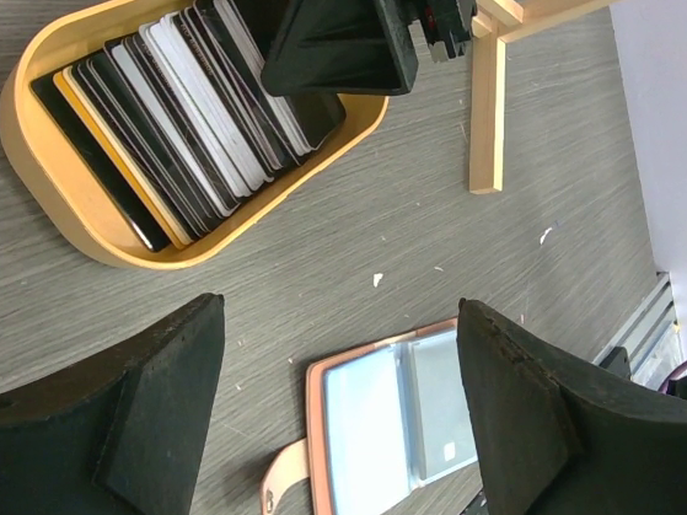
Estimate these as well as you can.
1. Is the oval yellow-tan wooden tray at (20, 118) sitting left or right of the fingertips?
Left
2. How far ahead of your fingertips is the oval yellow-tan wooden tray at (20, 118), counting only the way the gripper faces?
6.0 cm
